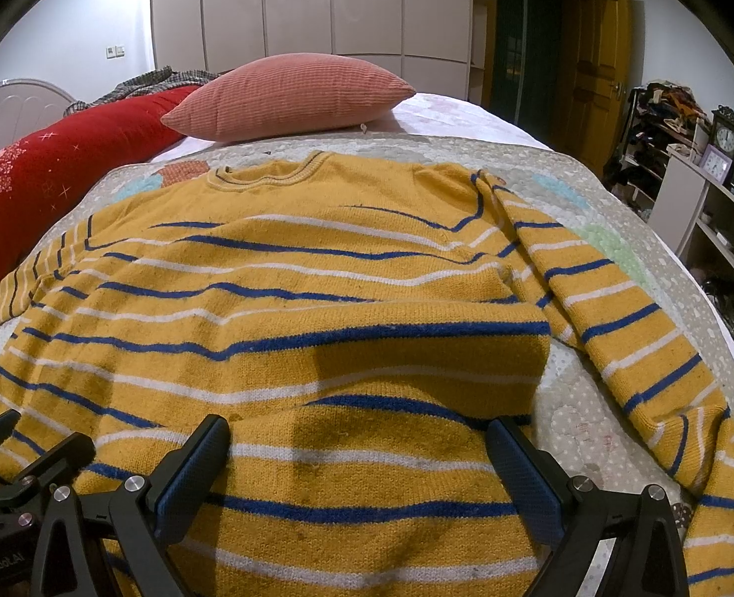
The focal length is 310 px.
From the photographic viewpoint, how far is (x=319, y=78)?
38.1 centimetres

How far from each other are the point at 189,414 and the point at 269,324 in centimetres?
5.2

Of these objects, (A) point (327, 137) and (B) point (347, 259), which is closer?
(B) point (347, 259)

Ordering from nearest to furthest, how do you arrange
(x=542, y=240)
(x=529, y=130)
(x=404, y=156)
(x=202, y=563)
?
(x=202, y=563), (x=542, y=240), (x=404, y=156), (x=529, y=130)

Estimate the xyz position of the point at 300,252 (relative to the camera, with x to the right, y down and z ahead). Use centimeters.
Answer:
(-4.0, -2.8, 18.1)

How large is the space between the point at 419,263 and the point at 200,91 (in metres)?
0.510

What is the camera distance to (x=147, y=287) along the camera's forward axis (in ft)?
0.525

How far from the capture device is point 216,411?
0.105 meters

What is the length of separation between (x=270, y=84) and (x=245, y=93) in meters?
0.043

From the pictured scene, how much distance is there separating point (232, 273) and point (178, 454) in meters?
0.114

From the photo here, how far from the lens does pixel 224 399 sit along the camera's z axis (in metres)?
0.109

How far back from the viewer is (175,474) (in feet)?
0.204

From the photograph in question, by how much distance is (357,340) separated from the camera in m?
0.111

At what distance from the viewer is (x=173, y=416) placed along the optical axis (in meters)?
0.103

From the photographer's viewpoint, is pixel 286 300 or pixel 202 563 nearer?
pixel 202 563

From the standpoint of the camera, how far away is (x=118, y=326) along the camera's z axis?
138mm

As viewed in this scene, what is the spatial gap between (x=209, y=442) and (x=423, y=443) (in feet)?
0.235

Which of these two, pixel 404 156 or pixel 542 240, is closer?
pixel 542 240

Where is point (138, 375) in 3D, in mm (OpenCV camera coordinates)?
(-110, 35, 114)

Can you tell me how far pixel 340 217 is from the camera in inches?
7.49

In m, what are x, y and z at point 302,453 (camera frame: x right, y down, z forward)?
(-0.021, 0.050, 0.089)

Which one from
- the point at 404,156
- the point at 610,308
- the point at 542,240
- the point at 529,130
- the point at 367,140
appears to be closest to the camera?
the point at 610,308

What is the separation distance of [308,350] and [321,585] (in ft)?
0.278
